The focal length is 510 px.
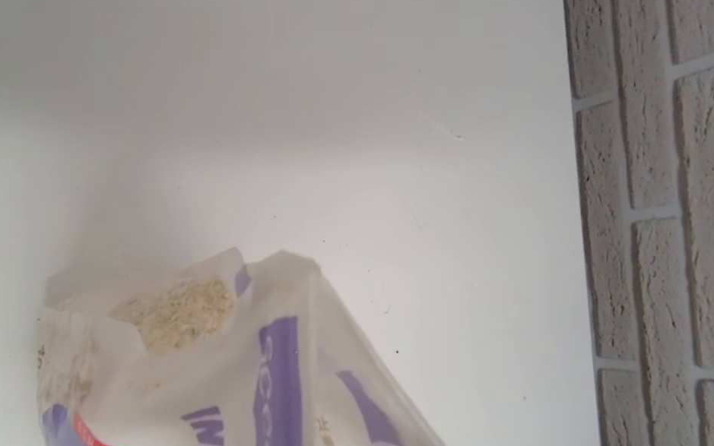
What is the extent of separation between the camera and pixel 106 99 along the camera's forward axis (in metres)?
0.260

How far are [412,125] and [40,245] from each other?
10.46 inches

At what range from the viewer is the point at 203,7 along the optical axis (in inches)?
11.85

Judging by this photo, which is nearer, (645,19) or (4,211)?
(4,211)

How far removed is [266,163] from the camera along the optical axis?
0.316 m

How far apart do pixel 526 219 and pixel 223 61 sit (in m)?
0.295

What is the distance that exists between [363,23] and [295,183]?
0.406 ft

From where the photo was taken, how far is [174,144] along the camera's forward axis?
28.1cm

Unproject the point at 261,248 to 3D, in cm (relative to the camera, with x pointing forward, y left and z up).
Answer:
(30.8, 6.0, -1.6)

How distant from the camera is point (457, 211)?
421mm

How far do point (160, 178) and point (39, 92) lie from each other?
70mm

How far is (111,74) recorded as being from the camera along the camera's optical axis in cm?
26.3

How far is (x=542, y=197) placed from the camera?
49.2cm

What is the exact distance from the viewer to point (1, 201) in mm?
223

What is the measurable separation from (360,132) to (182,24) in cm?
13.4

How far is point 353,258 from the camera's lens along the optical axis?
1.153ft

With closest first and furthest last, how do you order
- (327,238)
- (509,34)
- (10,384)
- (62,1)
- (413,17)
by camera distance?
(10,384) < (62,1) < (327,238) < (413,17) < (509,34)

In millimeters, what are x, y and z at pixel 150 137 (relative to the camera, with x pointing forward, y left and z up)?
(272, 115, 43)

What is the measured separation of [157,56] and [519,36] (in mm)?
330

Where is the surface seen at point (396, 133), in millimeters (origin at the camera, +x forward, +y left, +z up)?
(388, -24, 58)

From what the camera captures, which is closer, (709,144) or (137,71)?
(137,71)

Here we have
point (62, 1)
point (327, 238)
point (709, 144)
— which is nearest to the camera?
point (62, 1)

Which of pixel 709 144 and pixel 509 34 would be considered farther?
pixel 709 144
